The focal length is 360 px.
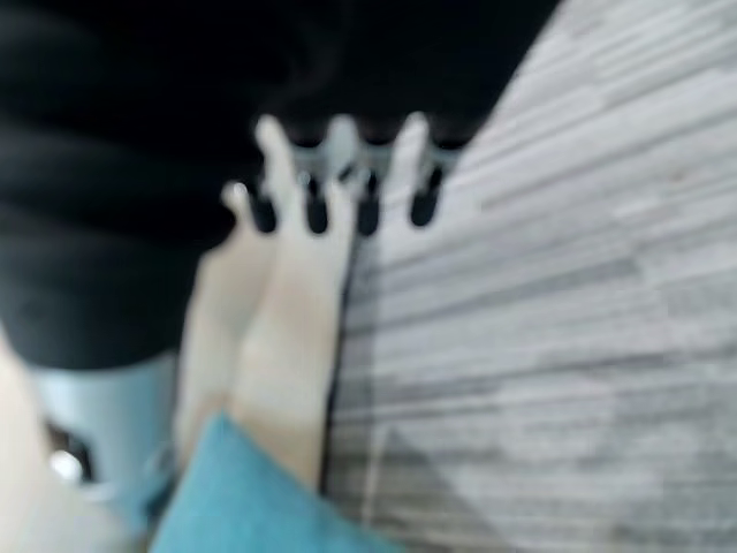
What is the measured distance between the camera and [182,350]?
0.577 ft

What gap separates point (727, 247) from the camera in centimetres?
41.2

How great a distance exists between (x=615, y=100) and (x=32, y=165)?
0.807m

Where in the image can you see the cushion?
[243,495]

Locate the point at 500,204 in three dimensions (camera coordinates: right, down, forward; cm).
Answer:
(26.4, -15.9, 64.5)

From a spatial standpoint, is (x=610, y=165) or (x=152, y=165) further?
(x=610, y=165)

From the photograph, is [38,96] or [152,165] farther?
[152,165]

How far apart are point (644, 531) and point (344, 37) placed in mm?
437

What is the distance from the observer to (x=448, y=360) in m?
0.527

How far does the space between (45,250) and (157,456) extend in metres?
0.162

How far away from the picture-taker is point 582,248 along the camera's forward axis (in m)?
0.519

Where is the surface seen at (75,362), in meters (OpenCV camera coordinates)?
(-0.106, 0.026, 0.140)

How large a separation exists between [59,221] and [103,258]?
1.5cm

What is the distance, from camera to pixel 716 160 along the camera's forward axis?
47.2 cm

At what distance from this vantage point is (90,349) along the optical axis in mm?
138

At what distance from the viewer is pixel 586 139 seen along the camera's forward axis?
0.613m

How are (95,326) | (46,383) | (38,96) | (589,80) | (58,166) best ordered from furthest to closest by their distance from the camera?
(589,80), (46,383), (95,326), (58,166), (38,96)

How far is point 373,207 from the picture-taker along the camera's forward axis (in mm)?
150
